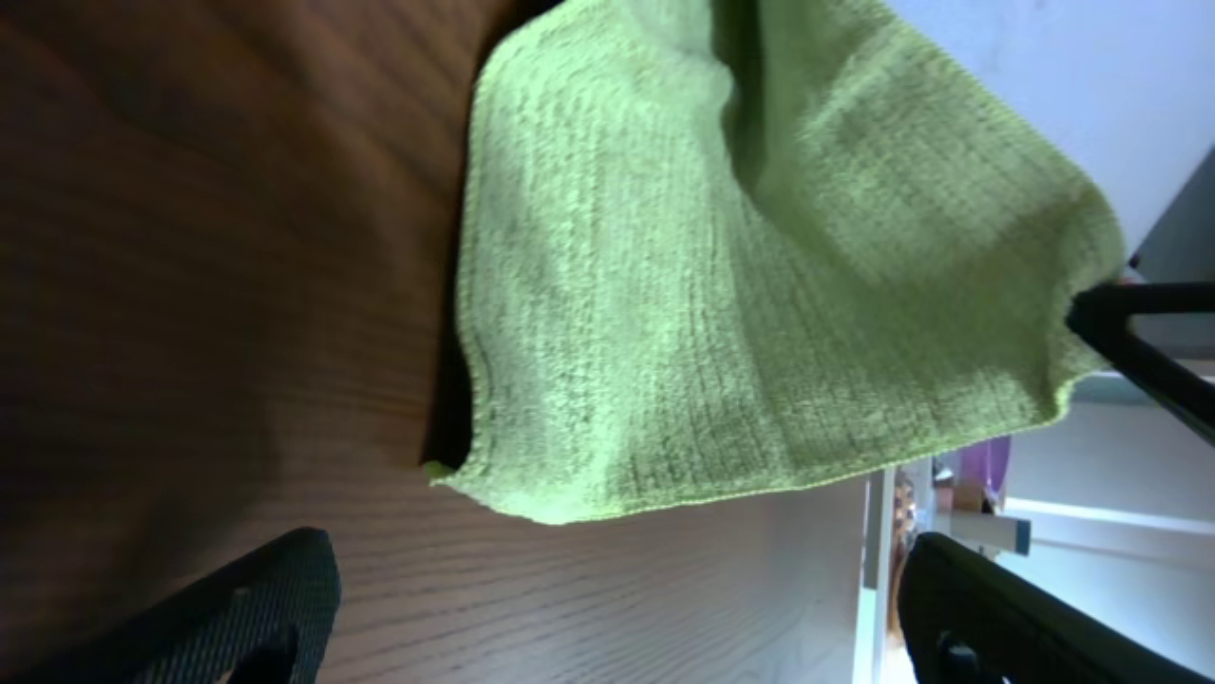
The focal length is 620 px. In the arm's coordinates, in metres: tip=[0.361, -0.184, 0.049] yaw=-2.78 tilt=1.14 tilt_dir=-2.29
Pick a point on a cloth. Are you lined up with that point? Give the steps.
Cloth: at (786, 244)
Spot straight below the gripper: (336, 505)
Gap right in the image ≈ 0.181 m
Gap up in the image ≈ 0.074 m
Image right, in the arm's axes = (cos(yaw), sin(yaw)) = (cos(-2.78), sin(-2.78)) = (-0.935, -0.354)
Image up, in the arm's axes = (-sin(yaw), cos(yaw)) = (0.354, -0.935)
Move = gap right · image right + gap up · image up = 0.181 · (-0.935, -0.354) + 0.074 · (0.354, -0.935) = (-0.143, -0.133) m
New position = tip + move = (0.361, -0.184) + (-0.143, -0.133) = (0.218, -0.317) m
Distance to move = √((-0.143)² + (-0.133)²) = 0.195 m
Lined up (within 0.02 m)? 0.195 ≥ 0.02, so no
